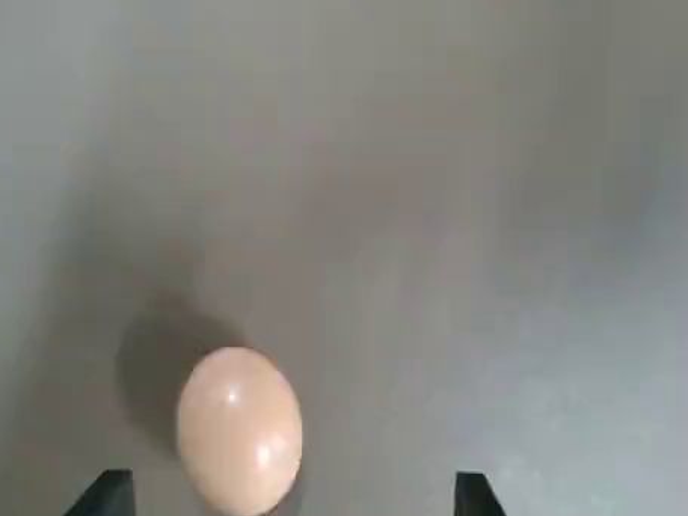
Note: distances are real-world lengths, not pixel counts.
Going straight from the point at [341, 39] to the point at [430, 387] covers 13 cm.
Going straight from the point at [77, 80] to the point at [408, 488] covers 19 cm.
Going straight from the point at [396, 249] to the point at [305, 438] covers 8 cm.
The distance from the camera to the point at [341, 39] is 21 cm.
The point at [305, 438] has a depth from the camera of 21 cm.
Measured from the camera, the point at [408, 488] is 22 cm away.
From the viewpoint of this photo, the point at [77, 80] is 19 cm away.
In this image, the depth of the point at [396, 249] is roughly 22 cm.
